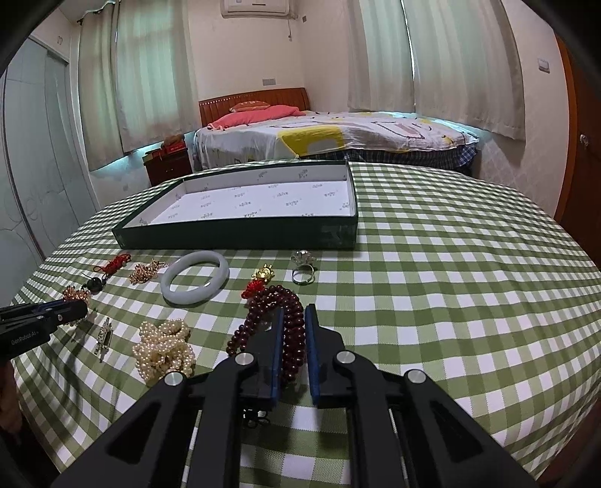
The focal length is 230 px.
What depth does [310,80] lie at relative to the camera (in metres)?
2.30

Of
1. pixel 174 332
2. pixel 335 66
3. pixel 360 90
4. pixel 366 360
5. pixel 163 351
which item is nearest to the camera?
pixel 366 360

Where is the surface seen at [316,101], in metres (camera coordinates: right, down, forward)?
(0.297, -1.991, 2.428)

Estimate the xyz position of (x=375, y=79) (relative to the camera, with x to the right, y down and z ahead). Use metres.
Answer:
(0.720, -1.554, 1.460)

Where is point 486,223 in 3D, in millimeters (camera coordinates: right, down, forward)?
(270, -48, 233)

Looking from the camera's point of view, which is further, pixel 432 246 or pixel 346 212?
pixel 346 212

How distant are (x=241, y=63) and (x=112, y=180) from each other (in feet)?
6.67

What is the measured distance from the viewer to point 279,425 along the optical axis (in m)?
0.10

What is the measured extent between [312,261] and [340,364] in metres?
0.14

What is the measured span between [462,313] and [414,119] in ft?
5.42

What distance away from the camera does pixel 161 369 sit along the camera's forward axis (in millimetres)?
118

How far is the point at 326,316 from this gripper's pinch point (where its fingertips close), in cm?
3.7

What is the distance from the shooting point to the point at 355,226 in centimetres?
20.0

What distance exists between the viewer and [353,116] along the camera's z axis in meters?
1.42

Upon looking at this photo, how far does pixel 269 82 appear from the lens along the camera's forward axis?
2264 millimetres

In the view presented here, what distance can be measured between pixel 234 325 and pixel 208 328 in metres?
0.02

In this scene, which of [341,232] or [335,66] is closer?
[341,232]

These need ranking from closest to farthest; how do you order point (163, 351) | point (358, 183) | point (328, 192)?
point (163, 351)
point (328, 192)
point (358, 183)

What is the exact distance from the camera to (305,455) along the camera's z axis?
8.2cm

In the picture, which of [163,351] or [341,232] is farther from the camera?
[341,232]

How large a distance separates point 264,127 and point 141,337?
91.4 centimetres

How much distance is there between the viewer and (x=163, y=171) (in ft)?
6.22

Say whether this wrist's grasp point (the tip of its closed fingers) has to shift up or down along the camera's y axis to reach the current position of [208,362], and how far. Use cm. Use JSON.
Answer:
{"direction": "down", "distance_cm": 3.2}

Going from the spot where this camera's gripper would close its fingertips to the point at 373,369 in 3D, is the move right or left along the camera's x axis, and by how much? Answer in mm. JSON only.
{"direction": "right", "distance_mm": 26}

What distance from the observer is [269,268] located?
0.20 m

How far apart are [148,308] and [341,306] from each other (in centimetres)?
16.9

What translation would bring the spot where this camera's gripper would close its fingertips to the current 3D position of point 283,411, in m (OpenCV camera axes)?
(-0.006, 0.046, -0.026)
